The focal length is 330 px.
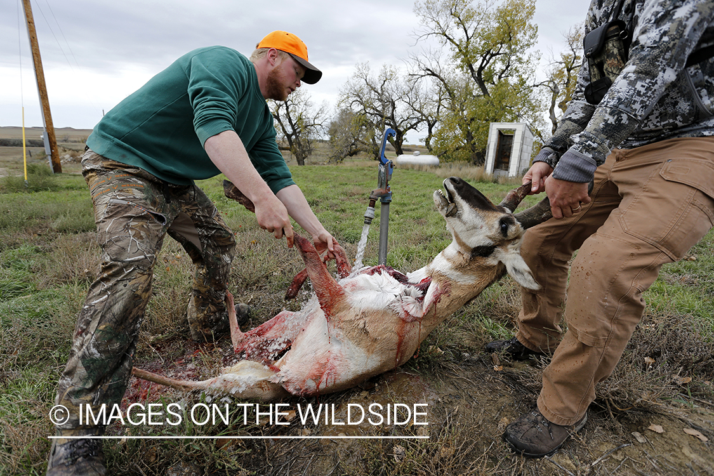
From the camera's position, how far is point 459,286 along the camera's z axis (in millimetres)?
2344

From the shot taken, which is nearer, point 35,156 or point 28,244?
point 28,244

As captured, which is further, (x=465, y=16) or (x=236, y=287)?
(x=465, y=16)

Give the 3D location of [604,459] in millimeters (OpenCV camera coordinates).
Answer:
(1380, 1233, 1867)

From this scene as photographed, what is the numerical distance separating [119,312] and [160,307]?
1466 millimetres

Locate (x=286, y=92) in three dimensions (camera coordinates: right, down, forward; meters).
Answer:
(-0.52, -1.07, 2.48)

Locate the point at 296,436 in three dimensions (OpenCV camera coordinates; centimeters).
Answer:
(-37, 119, 201)

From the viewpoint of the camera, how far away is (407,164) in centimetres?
2155

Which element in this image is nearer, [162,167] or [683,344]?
[162,167]

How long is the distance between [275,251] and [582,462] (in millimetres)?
3718

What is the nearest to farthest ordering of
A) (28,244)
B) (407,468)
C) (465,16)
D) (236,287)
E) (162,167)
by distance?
(407,468)
(162,167)
(236,287)
(28,244)
(465,16)

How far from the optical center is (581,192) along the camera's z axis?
1.74 m

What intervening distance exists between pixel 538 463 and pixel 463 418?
1.43 ft

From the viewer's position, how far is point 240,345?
251cm

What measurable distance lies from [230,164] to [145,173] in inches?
30.3

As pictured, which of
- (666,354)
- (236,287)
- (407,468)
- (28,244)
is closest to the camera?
(407,468)

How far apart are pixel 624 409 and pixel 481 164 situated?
867 inches

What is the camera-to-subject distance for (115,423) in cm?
207

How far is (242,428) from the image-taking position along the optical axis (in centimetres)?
207

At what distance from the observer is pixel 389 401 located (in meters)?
2.21

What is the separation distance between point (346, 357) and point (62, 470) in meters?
1.47

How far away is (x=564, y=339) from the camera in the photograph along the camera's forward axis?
1.85 metres

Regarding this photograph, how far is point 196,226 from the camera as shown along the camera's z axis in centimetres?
271
